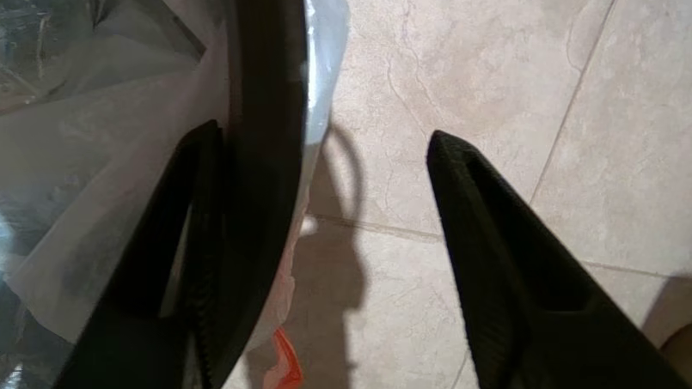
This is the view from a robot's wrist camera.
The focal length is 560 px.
Work out how far pixel (641, 27) is from the camera's viewpoint. Give it in millimeters.
Answer: 452 mm
Work out how far pixel (592, 106) is from the camera's viewpoint. Give it in millimeters.
Answer: 468 mm
Work out how far pixel (630, 249) is from the camera's viewpoint. Give it in millimeters.
Answer: 539 mm
Work out how far pixel (239, 153) is from the camera's viewpoint. Give it in millimeters.
Answer: 110 mm
Work out how far pixel (567, 156) is from the camera's viewpoint. Give it in millimeters.
Answer: 481 mm
Work out how far pixel (404, 124) is from the camera's viewpoint. Give it in millimeters.
Answer: 429 mm
